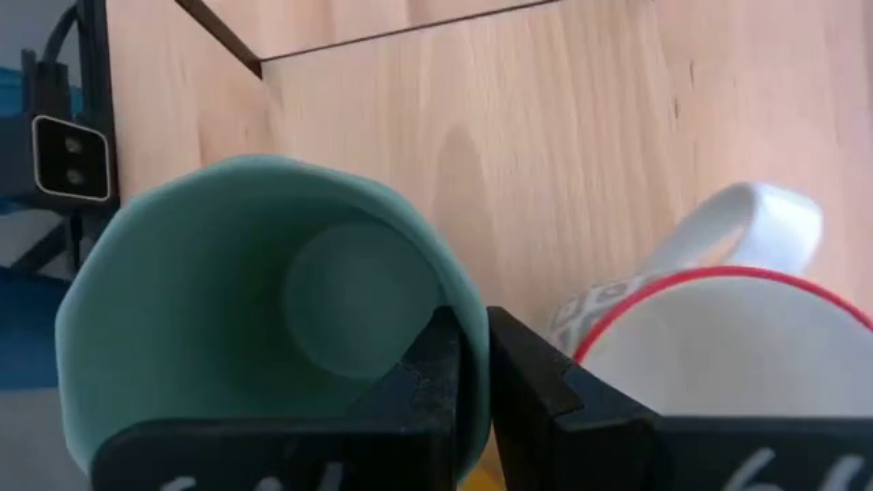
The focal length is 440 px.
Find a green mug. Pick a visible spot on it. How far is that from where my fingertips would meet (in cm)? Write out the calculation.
Where the fingertips would meet: pixel (475, 324), depth ~ 10.9 cm
Green mug: pixel (268, 277), depth ~ 15.1 cm
Forward = object depth - fingertip depth = 15.1 - 10.9 = 4.2 cm
Right of the fingertips ~ -6.7 cm
Down from the fingertips ~ -0.9 cm
Distance = sqrt(forward**2 + right**2 + down**2) = sqrt(4.2**2 + (-6.7)**2 + (-0.9)**2) = 8.0 cm
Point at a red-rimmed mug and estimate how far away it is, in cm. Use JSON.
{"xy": [729, 340], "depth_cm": 11.2}
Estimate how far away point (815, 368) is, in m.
0.11
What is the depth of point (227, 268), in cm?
12.9
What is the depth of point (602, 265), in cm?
21.0
